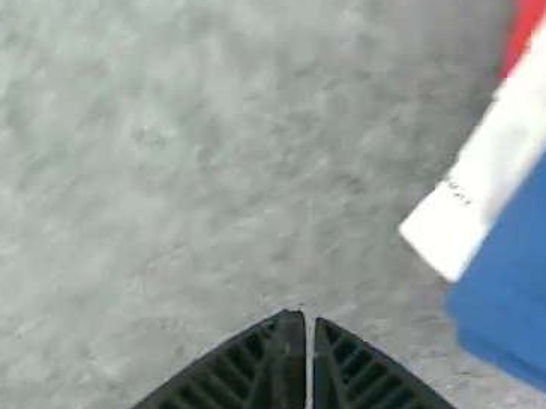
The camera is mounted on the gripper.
(1) Estimate depth: pixel (276, 5). Measure in millimeters.
Solution: Somewhere near 218 mm.
(2) How long would a straight line from the white folded shirt near (534, 132) to pixel (422, 289) be? Measure in millimeters.
Solution: Estimated: 80 mm.
(3) What's the 3D distance pixel (336, 192) to pixel (375, 400)? Measure in millimeters.
Solution: roughly 132 mm
(4) Could you tell me how far apart pixel (276, 5) and pixel (344, 87) really are? Measure in millimeters.
Solution: Around 34 mm, point to point.
(5) I'd like to know which is nearer the camera: pixel (375, 400) or the white folded shirt near (534, 132).
Solution: Should be pixel (375, 400).
